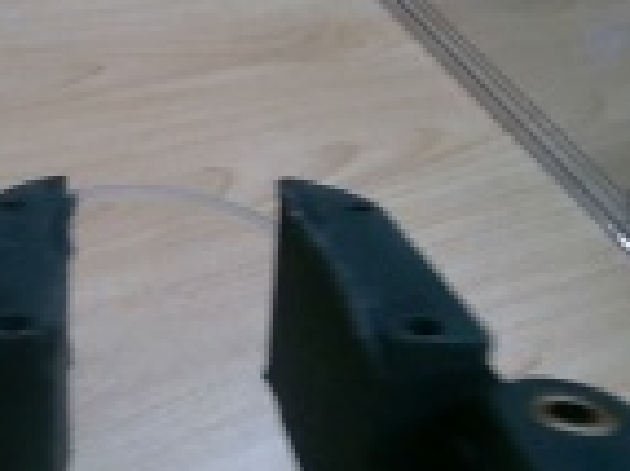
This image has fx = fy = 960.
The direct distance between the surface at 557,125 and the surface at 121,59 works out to 15 centimeters.
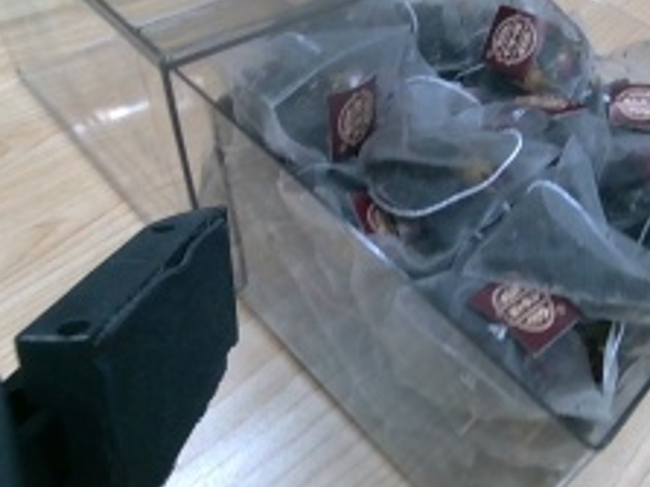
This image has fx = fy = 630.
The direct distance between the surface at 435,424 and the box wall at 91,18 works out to 15 centimeters.
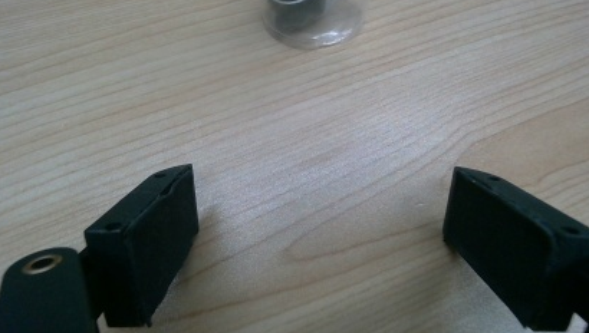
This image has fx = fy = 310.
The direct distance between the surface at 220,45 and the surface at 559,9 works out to 17 centimeters.
